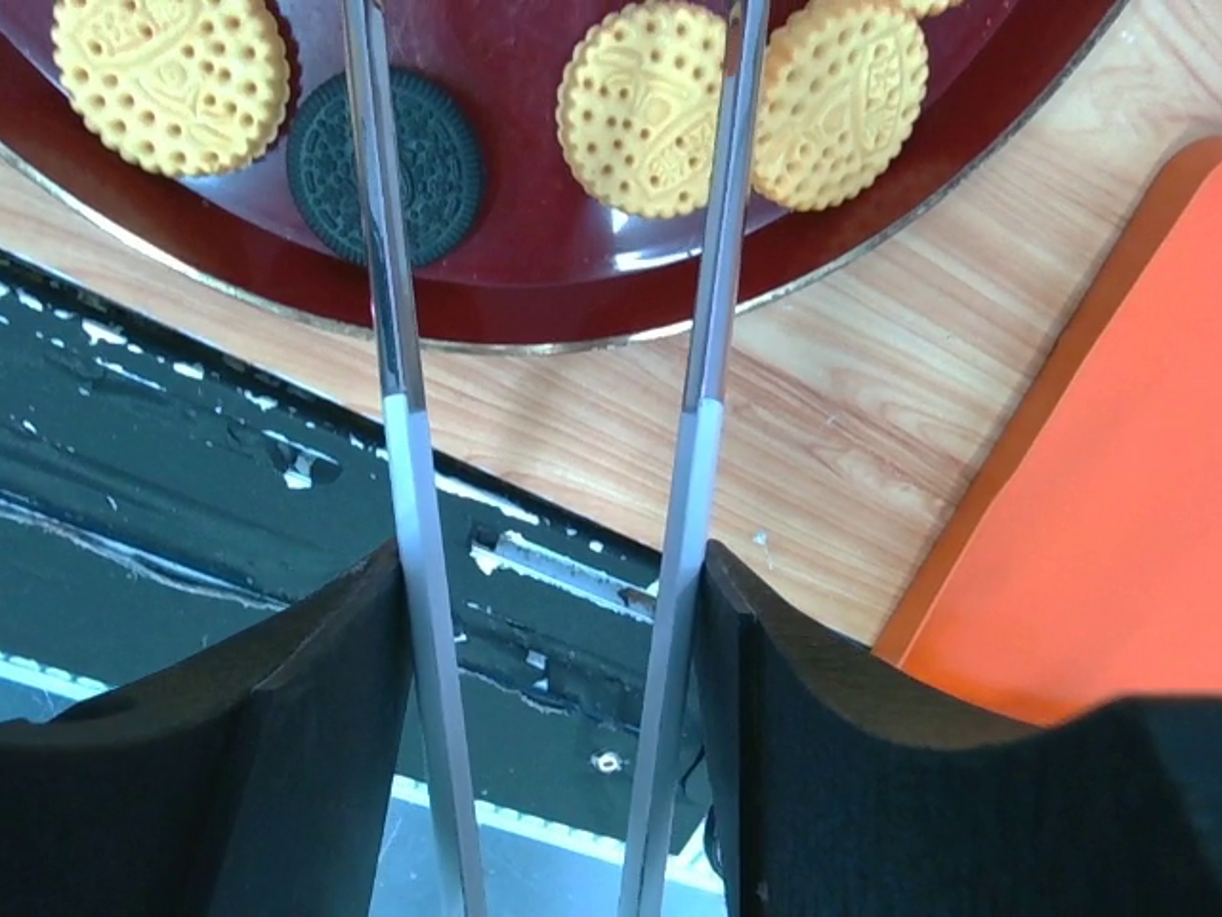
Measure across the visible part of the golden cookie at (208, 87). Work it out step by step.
Real size ≈ 4.7 cm
Edges: (65, 87), (289, 87)
Size in pixels = 289 − 65 = 224 px
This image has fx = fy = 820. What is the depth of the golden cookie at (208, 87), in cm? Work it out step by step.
Depth = focal length × real size / size in pixels = 820 × 4.7 / 224 = 17.2 cm
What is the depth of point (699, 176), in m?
0.198
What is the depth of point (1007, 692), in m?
0.307
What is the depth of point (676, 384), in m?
0.239
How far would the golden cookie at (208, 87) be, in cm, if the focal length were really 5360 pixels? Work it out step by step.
Depth = focal length × real size / size in pixels = 5360 × 4.7 / 224 = 112.5 cm
